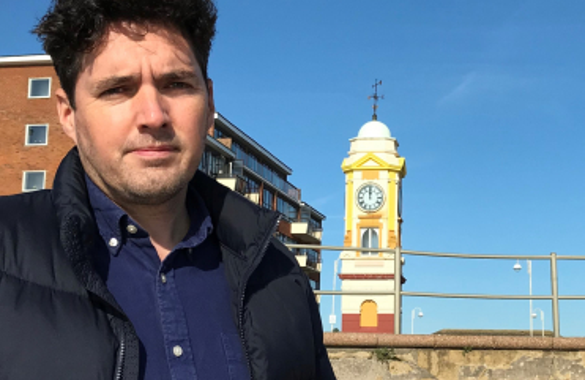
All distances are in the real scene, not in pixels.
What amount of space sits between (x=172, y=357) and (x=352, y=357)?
925cm

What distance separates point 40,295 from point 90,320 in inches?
4.1

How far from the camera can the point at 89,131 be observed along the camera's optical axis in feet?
6.20

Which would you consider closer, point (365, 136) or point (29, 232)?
point (29, 232)

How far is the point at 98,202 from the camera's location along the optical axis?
1904 millimetres

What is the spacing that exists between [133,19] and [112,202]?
39 centimetres

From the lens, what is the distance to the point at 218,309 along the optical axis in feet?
6.12

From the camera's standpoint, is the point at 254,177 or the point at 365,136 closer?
the point at 365,136

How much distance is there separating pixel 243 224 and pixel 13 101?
53119 mm

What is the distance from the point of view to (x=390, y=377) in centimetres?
1070

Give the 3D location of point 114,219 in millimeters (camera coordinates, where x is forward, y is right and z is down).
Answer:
(1888, -371, 65)

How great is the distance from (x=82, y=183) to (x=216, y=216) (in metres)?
0.32

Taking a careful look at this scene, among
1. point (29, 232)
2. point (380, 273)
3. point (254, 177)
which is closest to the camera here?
point (29, 232)

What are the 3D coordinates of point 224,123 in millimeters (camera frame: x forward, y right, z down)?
(70143, -5230, -5196)

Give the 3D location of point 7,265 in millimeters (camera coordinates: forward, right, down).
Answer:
(1703, -531, 144)

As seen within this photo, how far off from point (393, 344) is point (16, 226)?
30.8 feet

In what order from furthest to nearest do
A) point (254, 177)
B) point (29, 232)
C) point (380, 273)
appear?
point (254, 177), point (380, 273), point (29, 232)

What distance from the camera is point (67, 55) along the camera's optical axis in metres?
1.92

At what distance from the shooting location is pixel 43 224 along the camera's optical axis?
5.96 ft

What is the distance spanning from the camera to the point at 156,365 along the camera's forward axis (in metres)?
1.72

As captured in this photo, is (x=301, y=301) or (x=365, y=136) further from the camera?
(x=365, y=136)

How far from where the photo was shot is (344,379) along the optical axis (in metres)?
10.7

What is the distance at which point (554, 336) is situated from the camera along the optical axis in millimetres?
10808
